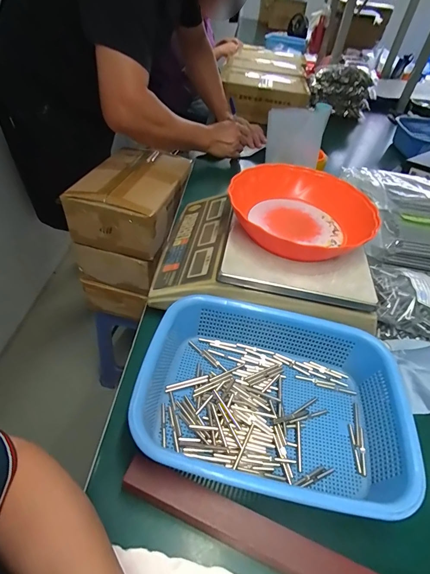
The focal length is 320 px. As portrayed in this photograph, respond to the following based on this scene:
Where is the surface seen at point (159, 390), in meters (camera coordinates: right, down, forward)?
(-0.068, 0.127, 0.386)

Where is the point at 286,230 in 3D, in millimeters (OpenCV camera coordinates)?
(107, -85, 472)

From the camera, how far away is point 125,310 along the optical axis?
0.852 metres

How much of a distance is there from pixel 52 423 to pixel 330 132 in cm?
145.7

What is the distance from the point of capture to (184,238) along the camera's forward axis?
1.736 ft

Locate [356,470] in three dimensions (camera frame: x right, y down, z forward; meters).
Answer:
(0.157, 0.203, 0.352)

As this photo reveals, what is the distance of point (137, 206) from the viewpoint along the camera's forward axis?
0.642 meters

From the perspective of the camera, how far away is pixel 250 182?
0.494m

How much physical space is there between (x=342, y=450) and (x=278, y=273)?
0.727 feet

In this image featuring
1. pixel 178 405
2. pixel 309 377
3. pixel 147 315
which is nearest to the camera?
pixel 178 405

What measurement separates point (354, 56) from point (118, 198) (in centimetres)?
177.3

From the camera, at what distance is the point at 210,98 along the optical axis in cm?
95.0

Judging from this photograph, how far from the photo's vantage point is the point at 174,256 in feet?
1.629

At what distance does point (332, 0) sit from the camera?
122.7cm

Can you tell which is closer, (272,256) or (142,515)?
(142,515)

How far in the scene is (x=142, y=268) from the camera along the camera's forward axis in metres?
0.716

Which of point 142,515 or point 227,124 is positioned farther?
point 227,124

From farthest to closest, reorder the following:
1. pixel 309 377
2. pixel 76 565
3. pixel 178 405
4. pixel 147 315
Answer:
pixel 147 315 > pixel 309 377 > pixel 178 405 > pixel 76 565

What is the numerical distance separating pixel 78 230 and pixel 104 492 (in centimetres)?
52.3

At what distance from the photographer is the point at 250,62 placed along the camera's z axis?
1.232 metres

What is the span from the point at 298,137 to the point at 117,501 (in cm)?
59.6

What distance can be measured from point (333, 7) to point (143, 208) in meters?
1.293

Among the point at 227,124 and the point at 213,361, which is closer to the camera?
the point at 213,361
